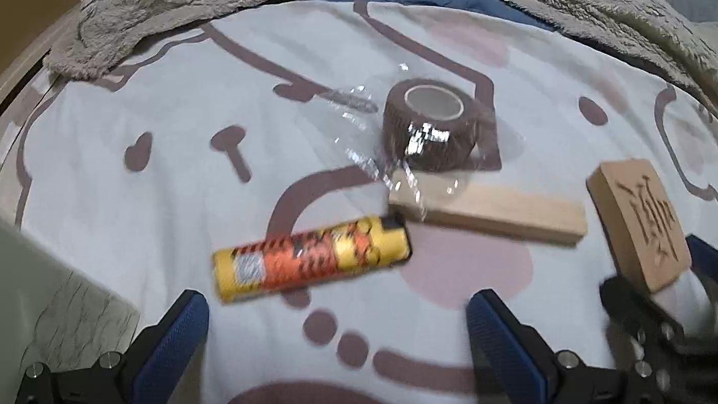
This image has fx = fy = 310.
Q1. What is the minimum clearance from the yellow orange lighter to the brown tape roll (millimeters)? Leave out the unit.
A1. 25

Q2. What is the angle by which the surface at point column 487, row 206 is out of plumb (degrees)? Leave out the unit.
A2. 84

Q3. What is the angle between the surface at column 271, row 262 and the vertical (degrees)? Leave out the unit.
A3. 81

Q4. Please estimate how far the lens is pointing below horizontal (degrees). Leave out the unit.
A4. 59

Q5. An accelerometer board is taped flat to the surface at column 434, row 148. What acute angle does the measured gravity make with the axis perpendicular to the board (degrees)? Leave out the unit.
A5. 52

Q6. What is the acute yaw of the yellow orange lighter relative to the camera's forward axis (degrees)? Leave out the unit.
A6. 71

